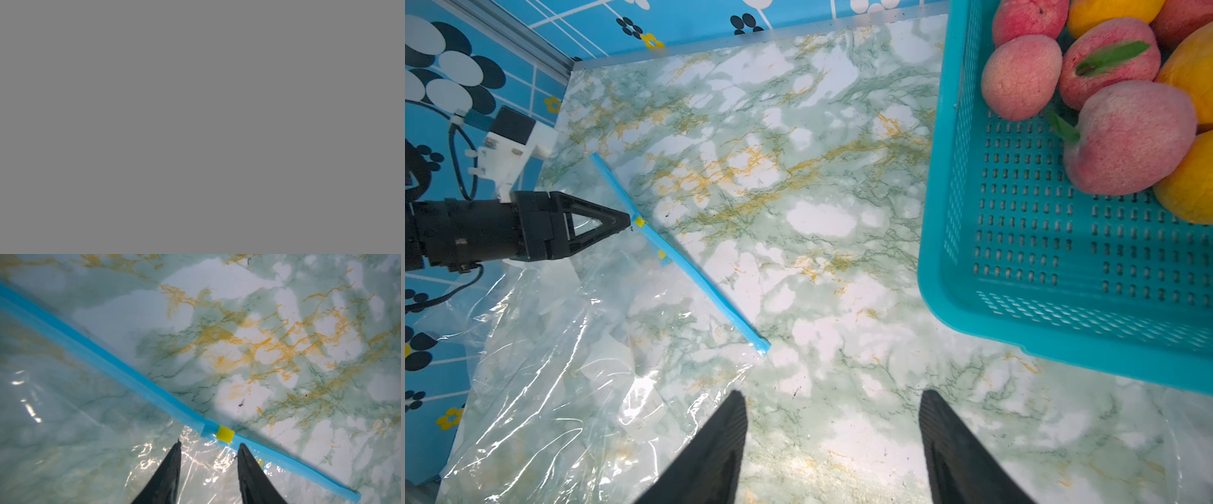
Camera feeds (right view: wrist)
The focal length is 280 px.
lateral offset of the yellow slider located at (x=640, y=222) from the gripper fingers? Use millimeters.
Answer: Left 261 millimeters.
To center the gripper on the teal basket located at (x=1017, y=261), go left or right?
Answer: Right.
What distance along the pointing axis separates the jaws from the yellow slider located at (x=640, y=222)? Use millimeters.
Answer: 301 millimeters.
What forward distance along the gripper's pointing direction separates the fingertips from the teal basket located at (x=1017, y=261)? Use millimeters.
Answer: 170 millimeters.
